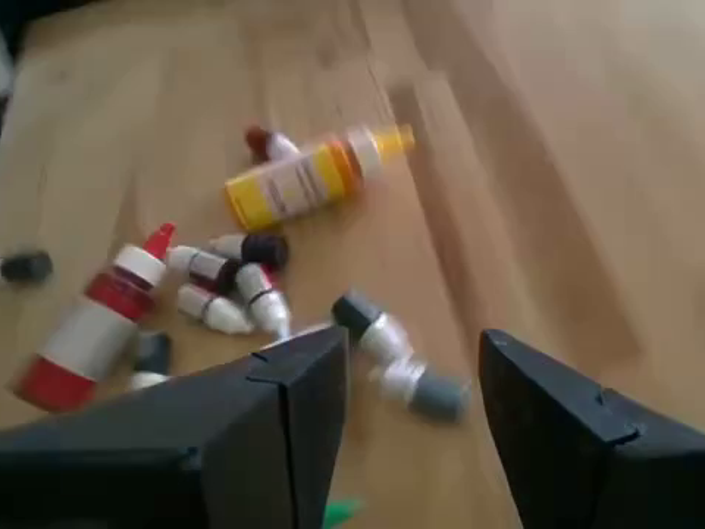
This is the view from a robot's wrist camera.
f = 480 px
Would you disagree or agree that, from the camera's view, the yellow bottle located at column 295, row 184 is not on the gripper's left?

disagree

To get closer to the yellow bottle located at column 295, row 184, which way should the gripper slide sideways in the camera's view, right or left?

left

